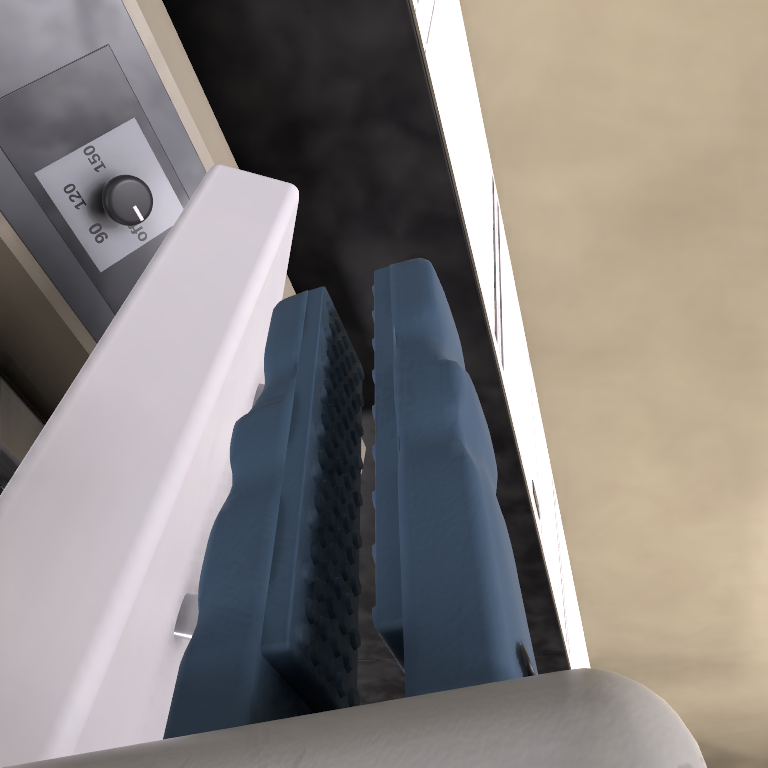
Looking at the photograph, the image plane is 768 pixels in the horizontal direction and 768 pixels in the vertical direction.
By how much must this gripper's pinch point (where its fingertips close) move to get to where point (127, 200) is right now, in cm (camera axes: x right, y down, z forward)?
(-16.5, -10.4, 29.8)

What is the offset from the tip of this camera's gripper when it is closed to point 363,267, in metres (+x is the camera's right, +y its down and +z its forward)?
(-0.020, -0.092, 0.481)

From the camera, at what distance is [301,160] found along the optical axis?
0.552 m

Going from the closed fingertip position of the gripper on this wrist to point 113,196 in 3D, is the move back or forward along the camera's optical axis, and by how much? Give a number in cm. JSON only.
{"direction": "forward", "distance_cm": 29.1}

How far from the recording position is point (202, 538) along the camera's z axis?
29.7cm

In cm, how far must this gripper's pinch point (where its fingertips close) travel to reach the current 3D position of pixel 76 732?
12.1

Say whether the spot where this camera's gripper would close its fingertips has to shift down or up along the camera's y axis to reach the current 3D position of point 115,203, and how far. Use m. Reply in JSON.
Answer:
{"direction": "up", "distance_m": 0.100}

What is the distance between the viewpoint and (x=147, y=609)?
0.205 meters

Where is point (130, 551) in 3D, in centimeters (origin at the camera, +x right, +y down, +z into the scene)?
(-7.0, 4.6, 18.7)

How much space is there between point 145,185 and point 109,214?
30 millimetres

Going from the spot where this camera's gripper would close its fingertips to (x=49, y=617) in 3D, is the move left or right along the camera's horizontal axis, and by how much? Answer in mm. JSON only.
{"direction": "left", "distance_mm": 85}

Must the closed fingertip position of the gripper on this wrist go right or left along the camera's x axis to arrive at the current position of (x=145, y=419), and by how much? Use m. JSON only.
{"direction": "left", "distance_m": 0.078}

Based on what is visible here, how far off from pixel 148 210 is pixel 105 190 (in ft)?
0.095

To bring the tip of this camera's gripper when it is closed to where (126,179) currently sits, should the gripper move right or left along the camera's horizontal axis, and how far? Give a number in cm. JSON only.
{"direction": "left", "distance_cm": 16.4}

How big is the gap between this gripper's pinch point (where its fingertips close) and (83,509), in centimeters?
11.4

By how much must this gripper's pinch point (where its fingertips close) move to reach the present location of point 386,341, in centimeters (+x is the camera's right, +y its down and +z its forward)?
(0.0, 0.7, -2.6)

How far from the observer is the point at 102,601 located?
176 mm

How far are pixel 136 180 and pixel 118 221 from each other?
0.094 ft

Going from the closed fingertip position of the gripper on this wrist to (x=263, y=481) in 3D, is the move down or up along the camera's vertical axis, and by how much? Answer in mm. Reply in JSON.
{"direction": "down", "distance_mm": 27}

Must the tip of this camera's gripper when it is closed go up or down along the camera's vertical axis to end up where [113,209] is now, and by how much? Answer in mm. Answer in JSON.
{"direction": "up", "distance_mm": 97}
